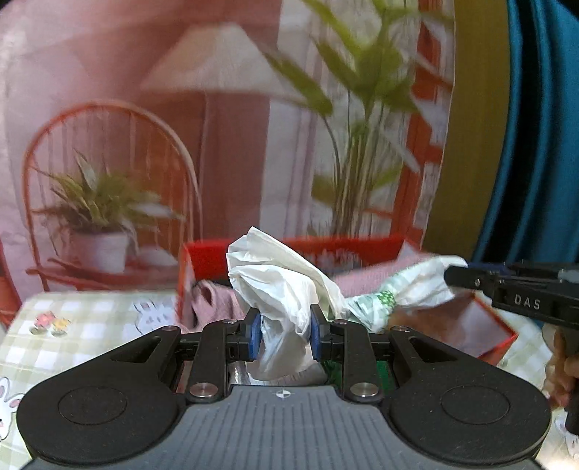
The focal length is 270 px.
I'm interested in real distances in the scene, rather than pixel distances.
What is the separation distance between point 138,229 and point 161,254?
2.57 inches

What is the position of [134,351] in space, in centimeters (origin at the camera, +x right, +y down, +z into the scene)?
(-5.0, 3.7, 7.2)

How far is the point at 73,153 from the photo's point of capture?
1.178 ft

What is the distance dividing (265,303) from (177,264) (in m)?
0.424

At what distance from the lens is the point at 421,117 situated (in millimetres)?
458

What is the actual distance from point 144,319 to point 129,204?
215 millimetres

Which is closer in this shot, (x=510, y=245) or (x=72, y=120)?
(x=72, y=120)

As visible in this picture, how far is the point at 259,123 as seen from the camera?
1.379ft

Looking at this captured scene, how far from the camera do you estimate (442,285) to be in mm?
197

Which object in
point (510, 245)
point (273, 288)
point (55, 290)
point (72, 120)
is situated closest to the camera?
point (273, 288)

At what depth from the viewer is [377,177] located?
49.7 cm

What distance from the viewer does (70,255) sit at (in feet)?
1.428

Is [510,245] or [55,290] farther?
[510,245]

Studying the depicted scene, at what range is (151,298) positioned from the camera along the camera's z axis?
15.19 inches

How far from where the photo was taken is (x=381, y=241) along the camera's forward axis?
1.167 feet

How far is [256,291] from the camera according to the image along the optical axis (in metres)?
0.133

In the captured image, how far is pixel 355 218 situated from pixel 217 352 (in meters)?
0.480

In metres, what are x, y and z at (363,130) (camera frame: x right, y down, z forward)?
(0.134, -0.189, 0.455)

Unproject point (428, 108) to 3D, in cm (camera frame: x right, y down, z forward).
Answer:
(27.8, -25.5, 45.1)

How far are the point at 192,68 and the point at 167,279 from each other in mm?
399

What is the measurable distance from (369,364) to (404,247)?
325 millimetres

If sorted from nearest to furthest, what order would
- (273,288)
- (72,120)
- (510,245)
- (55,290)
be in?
1. (273,288)
2. (72,120)
3. (55,290)
4. (510,245)

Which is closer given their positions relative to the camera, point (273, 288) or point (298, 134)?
point (273, 288)
